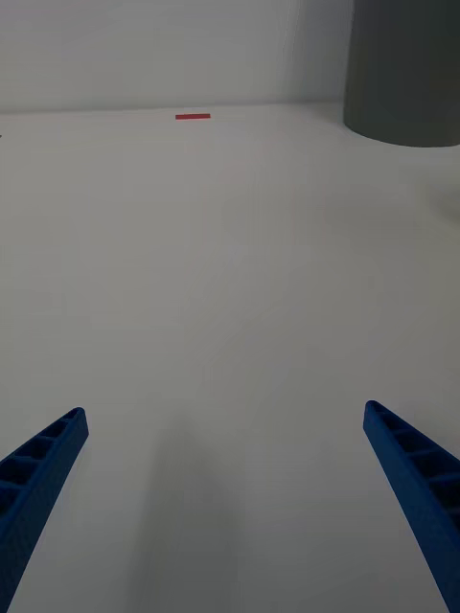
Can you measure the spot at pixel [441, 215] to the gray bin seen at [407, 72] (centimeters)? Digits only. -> 16.9
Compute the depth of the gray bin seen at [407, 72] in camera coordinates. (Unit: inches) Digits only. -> 14.7
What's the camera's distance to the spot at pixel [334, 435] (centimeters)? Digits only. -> 17.8
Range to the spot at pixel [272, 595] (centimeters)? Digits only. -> 13.5
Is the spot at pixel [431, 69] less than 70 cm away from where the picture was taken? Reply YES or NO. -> YES
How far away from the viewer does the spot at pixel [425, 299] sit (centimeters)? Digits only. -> 24.3
